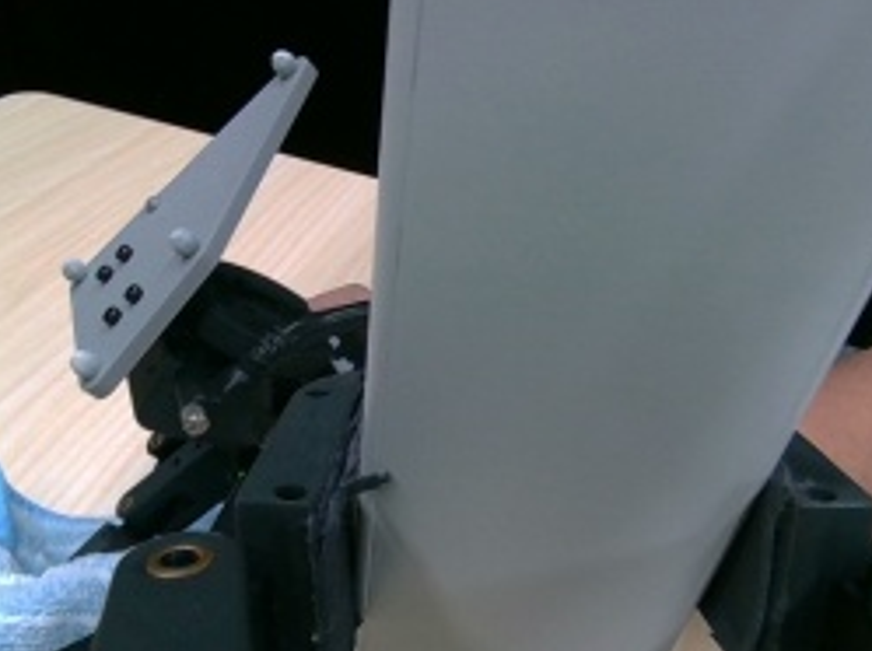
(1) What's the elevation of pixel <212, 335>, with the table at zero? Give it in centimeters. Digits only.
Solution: 14.5
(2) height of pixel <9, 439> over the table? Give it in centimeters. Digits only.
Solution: 0.0
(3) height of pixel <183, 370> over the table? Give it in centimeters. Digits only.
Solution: 13.8
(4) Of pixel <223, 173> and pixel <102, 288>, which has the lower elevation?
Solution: pixel <102, 288>
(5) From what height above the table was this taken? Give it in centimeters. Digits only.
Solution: 25.6
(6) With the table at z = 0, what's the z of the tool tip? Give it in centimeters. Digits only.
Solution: 17.7
